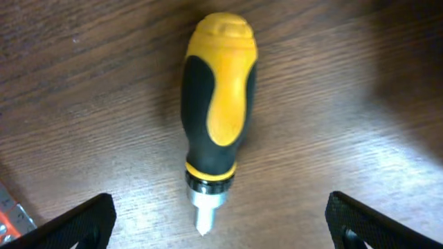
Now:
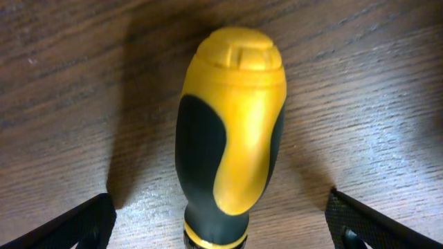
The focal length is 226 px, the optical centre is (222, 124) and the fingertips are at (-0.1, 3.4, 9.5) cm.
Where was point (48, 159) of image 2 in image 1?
[80, 119]
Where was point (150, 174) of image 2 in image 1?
[159, 132]
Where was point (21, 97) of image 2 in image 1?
[64, 68]
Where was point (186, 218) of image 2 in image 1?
[187, 159]
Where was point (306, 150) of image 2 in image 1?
[280, 111]
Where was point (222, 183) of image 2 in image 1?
[213, 119]
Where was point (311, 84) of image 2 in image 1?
[280, 58]
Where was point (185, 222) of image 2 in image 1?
[187, 162]
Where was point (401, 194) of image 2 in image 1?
[356, 148]
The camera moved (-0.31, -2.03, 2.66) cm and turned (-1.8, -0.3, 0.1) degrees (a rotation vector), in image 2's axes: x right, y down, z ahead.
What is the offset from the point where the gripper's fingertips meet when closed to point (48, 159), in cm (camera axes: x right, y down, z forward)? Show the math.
In image 1: (80, 119)
Lens distortion: small
With the camera's turn undone = (80, 119) rotated by (1.8, 0.3, -0.1) degrees = (81, 112)
Shift in y = 112 - 159 = -47 px
Pixels from centre = 112 - 124 = -12 px
Depth = (focal length · move down - pixels from centre · move ahead) / shift = (226 · (-2.03) - (-12) · 2.66) / (-47) = (-458.78 - (-31.92)) / (-47) = -426.86 / (-47) = 9.1 cm
Right of the camera = (x - centre x) · depth / focal length = (48 - 222) · 9.1 / 226 = -7.0 cm
Down from the camera = (y - centre y) · depth / focal length = (159 - 124) · 9.1 / 226 = 1.4 cm
From the fingertips = (right, down, depth) - fingertips = (-7.0, 1.4, 9.1) - (-0.1, 3.4, 9.5) = (-6.9, -2.0, -0.4) cm
Would closing now pinch that exact spot? no
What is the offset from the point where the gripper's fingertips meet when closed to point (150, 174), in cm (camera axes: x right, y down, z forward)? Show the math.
In image 1: (159, 132)
Lens distortion: small
With the camera's turn undone = (159, 132) rotated by (1.8, 0.3, -0.1) degrees = (160, 125)
Shift in y = 125 - 174 = -49 px
Pixels from centre = 125 - 124 = 1 px
Depth = (focal length · move down - pixels from centre · move ahead) / shift = (226 · (-2.03) - 1 · 2.66) / (-49) = (-458.78 - 2.66) / (-49) = -461.44 / (-49) = 9.4 cm
Right of the camera = (x - centre x) · depth / focal length = (150 - 222) · 9.4 / 226 = -3.0 cm
Down from the camera = (y - centre y) · depth / focal length = (174 - 124) · 9.4 / 226 = 2.1 cm
From the fingertips = (right, down, depth) - fingertips = (-3.0, 2.1, 9.4) - (-0.1, 3.4, 9.5) = (-2.9, -1.3, -0.1) cm
Would closing now pinch that exact spot? maybe
